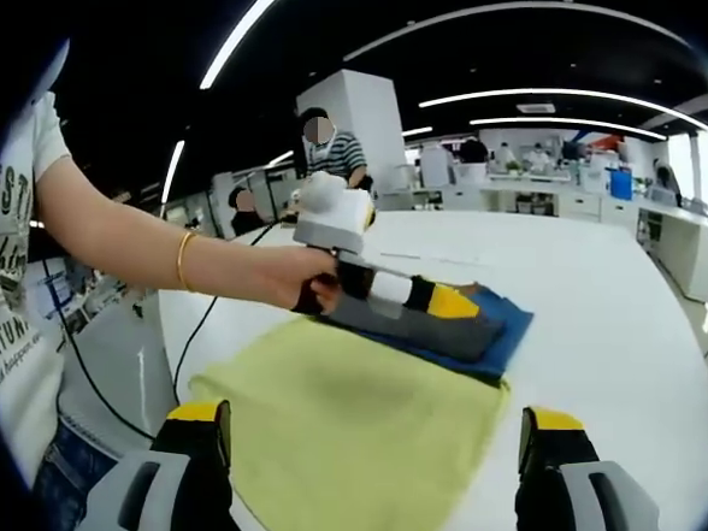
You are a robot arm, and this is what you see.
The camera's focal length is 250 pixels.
### Guess how far the garment located at column 503, row 332 is from the lens. Reply in plain English.
10.7 inches.

### Find the distance between the point at column 462, row 310 and the camera. Reply in plain English.
Depth: 9.0 inches.

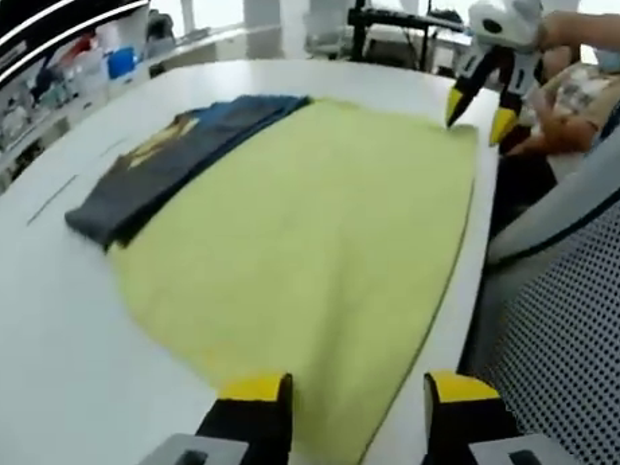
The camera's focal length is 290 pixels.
### Guess how far the point at column 585, row 311 is from the lens. Reply in plain English.
3.0 inches.

### Find the distance between the large yellow cloth located at column 318, row 234 and the camera. Reply in plain English.
Depth: 7.8 inches.

